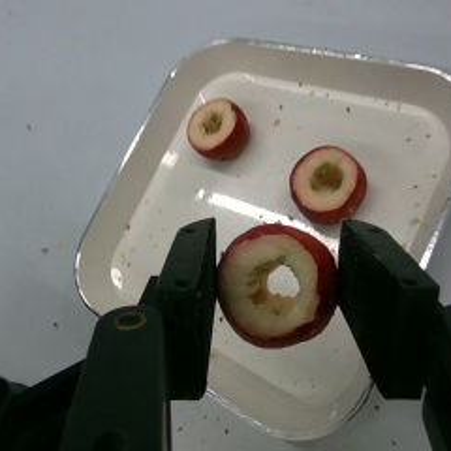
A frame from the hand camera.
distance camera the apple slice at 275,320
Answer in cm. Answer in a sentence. The estimated depth of the apple slice at 275,320 from the camera is 8.1 centimeters.
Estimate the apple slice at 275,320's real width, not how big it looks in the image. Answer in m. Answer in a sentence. The apple slice at 275,320 is approximately 0.024 meters in width.
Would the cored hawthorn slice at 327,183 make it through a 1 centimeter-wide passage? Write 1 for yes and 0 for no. 0
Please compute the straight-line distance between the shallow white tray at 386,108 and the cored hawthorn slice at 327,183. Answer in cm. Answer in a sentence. Measured in 3D, the distance from the shallow white tray at 386,108 to the cored hawthorn slice at 327,183 is 4.7 centimeters.
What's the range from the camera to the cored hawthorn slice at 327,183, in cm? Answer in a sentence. The cored hawthorn slice at 327,183 appears at a camera distance of 16.4 centimeters.
